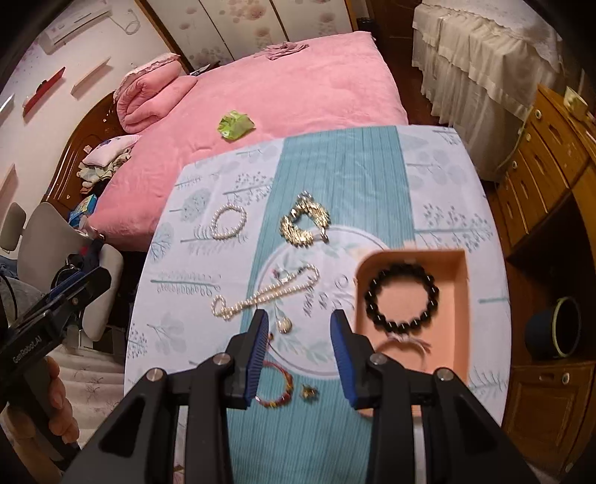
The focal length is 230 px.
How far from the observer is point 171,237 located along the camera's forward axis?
0.428m

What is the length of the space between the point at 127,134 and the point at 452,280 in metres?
2.296

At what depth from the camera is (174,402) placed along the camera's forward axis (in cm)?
6.4

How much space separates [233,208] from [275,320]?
0.218 m

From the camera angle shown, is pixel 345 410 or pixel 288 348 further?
pixel 288 348

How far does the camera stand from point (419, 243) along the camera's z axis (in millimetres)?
274

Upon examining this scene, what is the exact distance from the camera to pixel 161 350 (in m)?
0.328

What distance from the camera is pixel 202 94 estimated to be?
3.882 feet

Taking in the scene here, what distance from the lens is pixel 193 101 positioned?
1.161 metres

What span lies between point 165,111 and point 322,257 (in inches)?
71.27

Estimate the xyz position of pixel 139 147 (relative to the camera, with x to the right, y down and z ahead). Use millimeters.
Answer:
(-1094, -748, 1146)

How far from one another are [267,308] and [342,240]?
13.9 cm

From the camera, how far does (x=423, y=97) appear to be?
4.217ft

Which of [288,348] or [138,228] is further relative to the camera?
[138,228]

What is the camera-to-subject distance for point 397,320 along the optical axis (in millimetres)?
245

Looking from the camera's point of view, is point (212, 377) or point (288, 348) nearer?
point (212, 377)

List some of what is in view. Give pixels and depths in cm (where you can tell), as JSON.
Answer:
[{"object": "pink tray", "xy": [460, 298], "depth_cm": 21.3}, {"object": "black bead bracelet", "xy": [401, 299]}]

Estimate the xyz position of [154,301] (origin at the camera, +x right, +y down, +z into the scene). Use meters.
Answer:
(-0.284, 0.087, 0.376)
